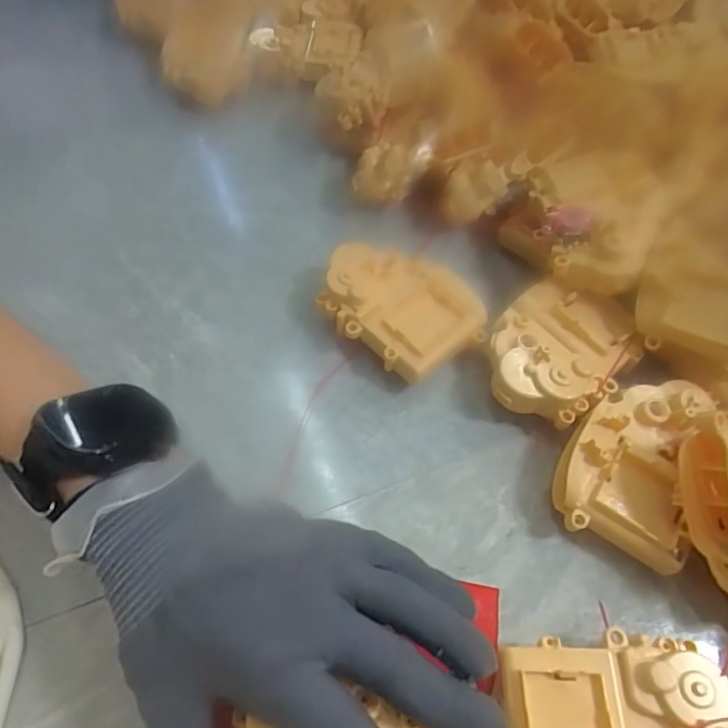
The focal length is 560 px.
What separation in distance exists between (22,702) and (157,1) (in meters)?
0.596

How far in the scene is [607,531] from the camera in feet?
0.895

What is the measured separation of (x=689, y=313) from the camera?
0.988 feet

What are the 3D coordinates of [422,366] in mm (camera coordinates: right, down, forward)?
(33, 1, 317)

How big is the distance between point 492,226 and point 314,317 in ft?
0.474

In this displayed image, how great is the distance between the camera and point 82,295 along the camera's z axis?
37.9cm

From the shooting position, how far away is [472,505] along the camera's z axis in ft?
0.983

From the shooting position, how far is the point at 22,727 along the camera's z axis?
24.8cm

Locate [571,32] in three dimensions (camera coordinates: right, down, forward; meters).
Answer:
(0.176, -0.282, 0.476)

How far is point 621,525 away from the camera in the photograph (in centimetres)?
26.8

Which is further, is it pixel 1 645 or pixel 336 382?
pixel 336 382

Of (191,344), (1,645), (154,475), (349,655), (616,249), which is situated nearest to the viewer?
(349,655)

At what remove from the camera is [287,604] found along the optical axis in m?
0.196

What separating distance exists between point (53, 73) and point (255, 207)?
359 mm

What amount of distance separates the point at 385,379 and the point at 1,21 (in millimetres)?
655

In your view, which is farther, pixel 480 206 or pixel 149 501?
pixel 480 206

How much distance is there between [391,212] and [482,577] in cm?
25.8

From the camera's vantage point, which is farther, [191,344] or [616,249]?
[191,344]

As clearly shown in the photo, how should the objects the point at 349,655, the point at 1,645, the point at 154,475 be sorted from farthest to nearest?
1. the point at 1,645
2. the point at 154,475
3. the point at 349,655

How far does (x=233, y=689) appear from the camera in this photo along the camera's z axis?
189 mm

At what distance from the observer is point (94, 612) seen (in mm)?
273

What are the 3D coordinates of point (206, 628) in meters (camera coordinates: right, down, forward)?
(-0.055, 0.092, 0.194)

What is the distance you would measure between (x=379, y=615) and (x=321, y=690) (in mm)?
34
